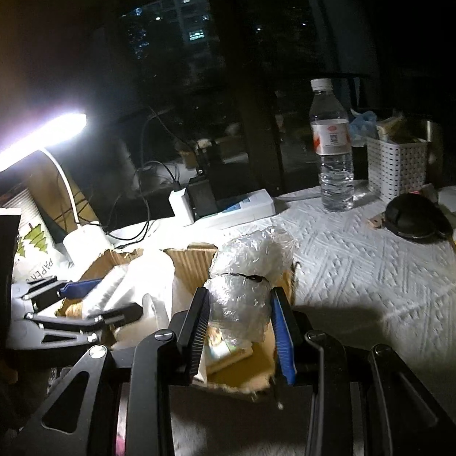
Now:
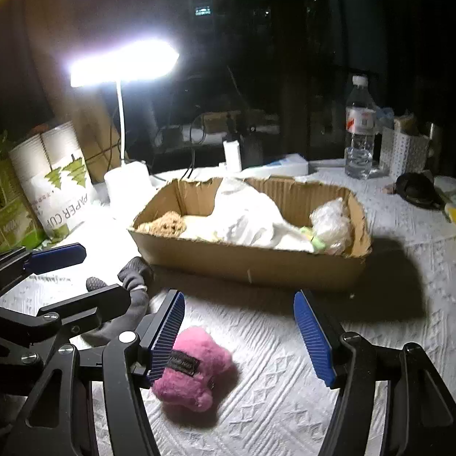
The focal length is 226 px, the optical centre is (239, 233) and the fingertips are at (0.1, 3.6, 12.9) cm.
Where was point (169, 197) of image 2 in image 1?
[103, 271]
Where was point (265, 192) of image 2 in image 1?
[187, 262]
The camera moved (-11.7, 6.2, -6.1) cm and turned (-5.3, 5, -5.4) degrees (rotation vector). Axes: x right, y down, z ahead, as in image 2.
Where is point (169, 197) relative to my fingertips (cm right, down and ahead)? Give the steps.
Match in image 1: (103, 271)
Lens distortion: too large to triangulate
Depth by eye ≈ 32.7 cm
Right of the camera ≈ -10.5 cm
Down from the camera ≈ -5.4 cm
From the fingertips = (right, down, depth) − fingertips = (-10.5, -5.4, 32.7) − (0.1, 3.6, 12.9) = (-10.6, -9.0, 19.8) cm
If I closed now, would that point be between the fingertips? no
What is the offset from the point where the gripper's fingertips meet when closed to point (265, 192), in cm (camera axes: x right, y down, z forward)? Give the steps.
Match in image 1: (187, 262)
Lens distortion: small
Without the rotation = (187, 262) rotated by (5.3, -5, 5.4) degrees = (165, 235)
Shift in x = 165 − 265 = -100 px
Pixels from centre = 165 − 239 = -74 px
Depth = (focal length × move right − pixels from centre × move ahead) / shift = (226 × (-11.7) − (-74) × (-6.1)) / (-100) = (-2644.2 − 451.4) / (-100) = -3095.6 / (-100) = 31.0 cm
Right of the camera ≈ 3.6 cm
Down from the camera ≈ -5.8 cm
From the fingertips = (right, down, depth) − fingertips = (3.6, -5.8, 31.0) − (0.1, 3.6, 12.9) = (3.5, -9.4, 18.1) cm
If I closed now, would that point be between the fingertips? no
